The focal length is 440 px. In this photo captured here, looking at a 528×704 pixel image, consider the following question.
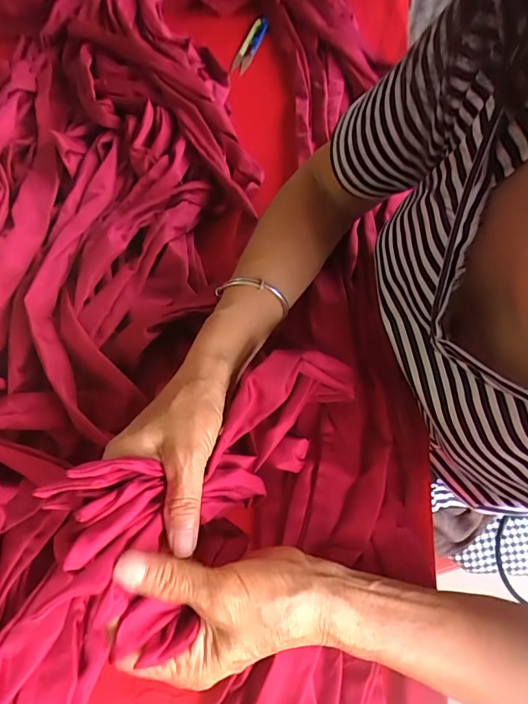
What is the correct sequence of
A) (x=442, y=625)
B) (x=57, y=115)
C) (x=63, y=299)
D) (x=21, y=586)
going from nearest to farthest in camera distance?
(x=442, y=625), (x=21, y=586), (x=63, y=299), (x=57, y=115)

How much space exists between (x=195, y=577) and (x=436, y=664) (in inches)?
6.09

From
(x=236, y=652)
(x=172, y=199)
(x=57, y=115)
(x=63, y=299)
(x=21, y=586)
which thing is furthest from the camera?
(x=57, y=115)

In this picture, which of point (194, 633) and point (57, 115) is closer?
point (194, 633)

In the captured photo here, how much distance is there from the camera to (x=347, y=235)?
42.8cm

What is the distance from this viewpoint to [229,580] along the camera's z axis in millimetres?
245

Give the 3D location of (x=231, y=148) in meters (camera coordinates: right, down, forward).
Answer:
(-0.035, -0.220, 0.479)

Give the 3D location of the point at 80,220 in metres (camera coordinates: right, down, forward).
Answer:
(-0.174, -0.125, 0.421)

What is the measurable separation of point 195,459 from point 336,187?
260 mm

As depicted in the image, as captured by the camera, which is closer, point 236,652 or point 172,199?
point 236,652

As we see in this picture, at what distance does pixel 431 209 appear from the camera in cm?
29.1

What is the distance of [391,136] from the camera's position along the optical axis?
30.9 centimetres

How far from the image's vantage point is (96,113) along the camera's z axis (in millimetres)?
478

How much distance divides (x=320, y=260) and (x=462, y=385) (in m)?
0.182

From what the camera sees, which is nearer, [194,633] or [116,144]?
[194,633]

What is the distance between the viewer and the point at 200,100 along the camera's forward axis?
46.8 centimetres

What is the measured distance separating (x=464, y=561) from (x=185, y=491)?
18.40 inches

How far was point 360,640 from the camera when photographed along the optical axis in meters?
0.253

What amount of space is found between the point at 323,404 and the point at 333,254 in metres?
0.146

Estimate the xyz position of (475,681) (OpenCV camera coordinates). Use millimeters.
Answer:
(127, 199, 267)

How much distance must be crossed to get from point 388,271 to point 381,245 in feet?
0.071

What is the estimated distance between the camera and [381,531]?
34.1 cm

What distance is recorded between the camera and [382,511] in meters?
0.346
